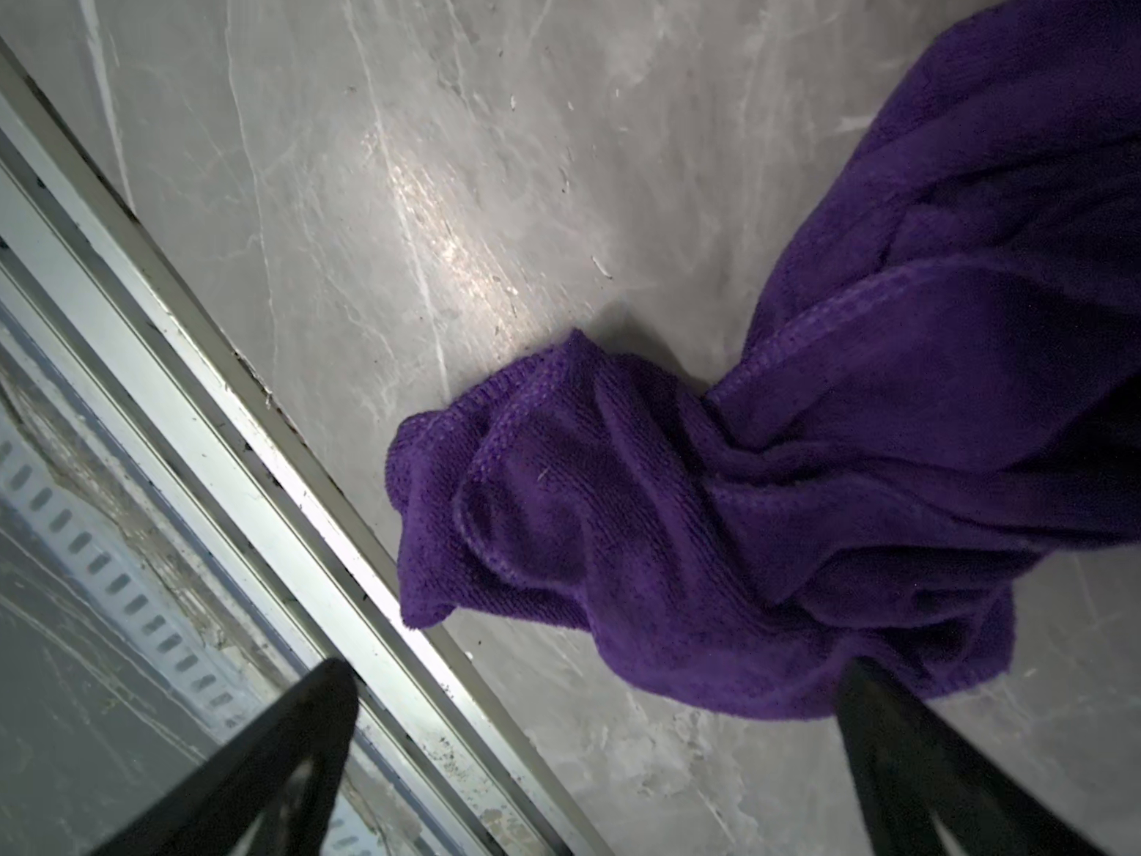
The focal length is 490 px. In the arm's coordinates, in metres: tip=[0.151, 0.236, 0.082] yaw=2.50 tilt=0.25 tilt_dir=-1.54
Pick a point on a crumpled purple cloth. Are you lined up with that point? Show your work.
Crumpled purple cloth: at (807, 472)
Spot straight below the gripper: (605, 579)
Gap right in the picture ≈ 0.048 m
Gap up in the picture ≈ 0.027 m
Picture right, in the arm's axes = (cos(yaw), sin(yaw)) = (cos(2.50), sin(2.50)) = (-0.801, 0.598)
Picture up, in the arm's axes = (-sin(yaw), cos(yaw)) = (-0.598, -0.801)
Move = gap right × picture right + gap up × picture up = 0.048 × (-0.801, 0.598) + 0.027 × (-0.598, -0.801) = (-0.055, 0.007) m
New position = tip + move = (0.151, 0.236) + (-0.055, 0.007) = (0.096, 0.243) m
Distance to move = √((-0.055)² + 0.007²) = 0.055 m
Lined up (within 0.02 m)? 0.055 ≥ 0.02, so no
